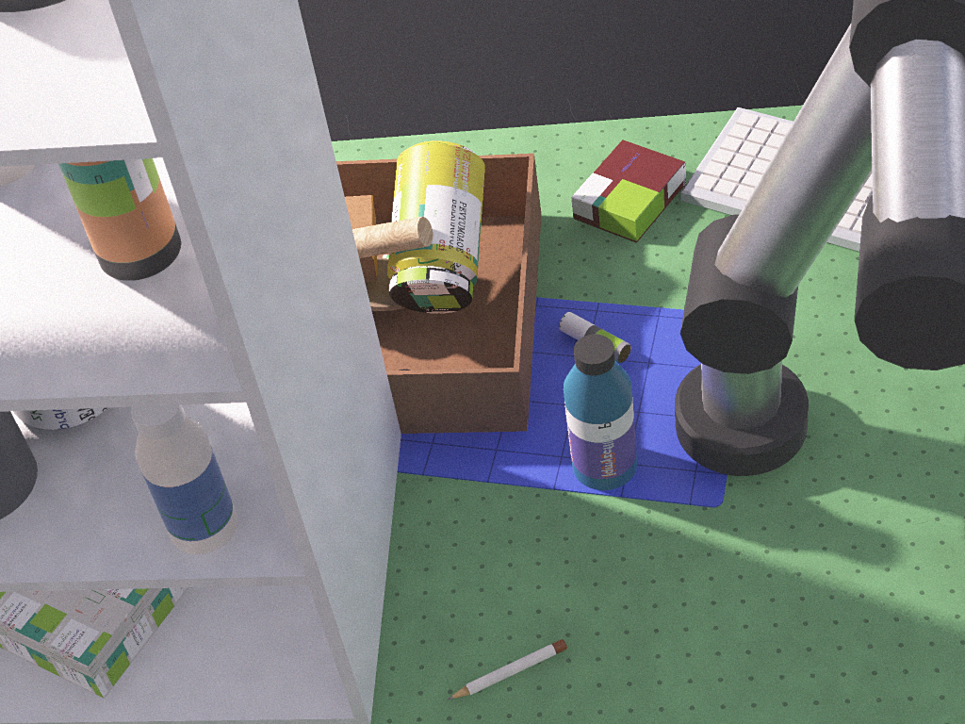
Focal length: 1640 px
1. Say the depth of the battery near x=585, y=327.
approx. 1.40 metres
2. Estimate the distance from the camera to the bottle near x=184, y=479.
approx. 1.01 metres
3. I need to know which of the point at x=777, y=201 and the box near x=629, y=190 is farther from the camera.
the box near x=629, y=190
